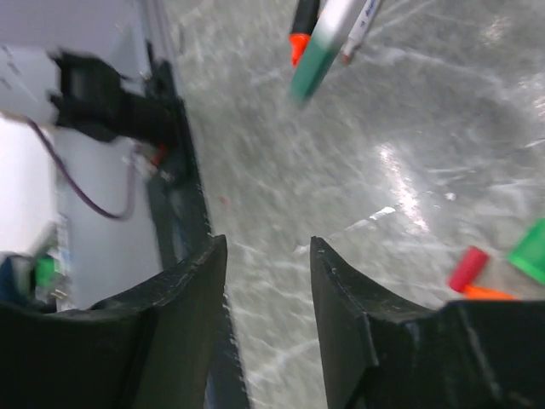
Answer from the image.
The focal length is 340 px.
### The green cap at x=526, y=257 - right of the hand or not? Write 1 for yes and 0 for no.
1

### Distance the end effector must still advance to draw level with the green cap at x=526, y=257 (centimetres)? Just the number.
1.6

